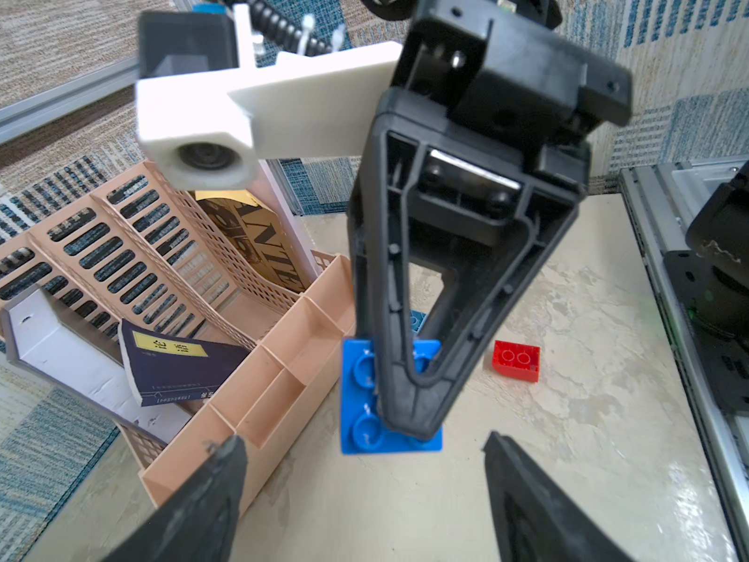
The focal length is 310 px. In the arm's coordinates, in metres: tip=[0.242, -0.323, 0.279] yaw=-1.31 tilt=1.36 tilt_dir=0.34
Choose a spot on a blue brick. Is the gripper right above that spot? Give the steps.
Blue brick: pixel (359, 389)
Going straight down, the gripper lands at: (372, 450)
Error right in the image ~ 0.000 m
Error up in the image ~ 0.011 m
Image right, in the arm's axes = (cos(yaw), sin(yaw)) = (cos(-1.31), sin(-1.31)) = (0.258, -0.966)
Image up, in the arm's axes = (-sin(yaw), cos(yaw)) = (0.966, 0.258)
Move = error right * image right + error up * image up = 0.000 * (0.258, -0.966) + 0.011 * (0.966, 0.258) = (0.011, 0.003) m
Target = tip + move = (0.242, -0.323) + (0.011, 0.003) = (0.253, -0.320) m
Length of the move = sqrt(0.011**2 + 0.003**2) = 0.011 m
Lined up (within 0.02 m)? 0.011 < 0.02, so yes
